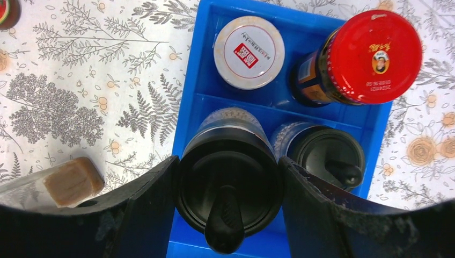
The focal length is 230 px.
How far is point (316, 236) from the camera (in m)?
0.081
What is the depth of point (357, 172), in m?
0.156
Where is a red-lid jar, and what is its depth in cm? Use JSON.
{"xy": [374, 56], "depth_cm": 16.0}
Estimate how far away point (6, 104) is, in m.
0.297
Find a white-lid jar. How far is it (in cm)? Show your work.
Position in the image: (249, 52)
Endpoints: (246, 16), (252, 89)
Apparent size = √((252 - 246)² + (89 - 16)²) = 73 px
Physical size ≈ 6.1 cm
Distance from the camera = focal length · physical size / apparent size = 230 · 6.1 / 73 = 19.2 cm
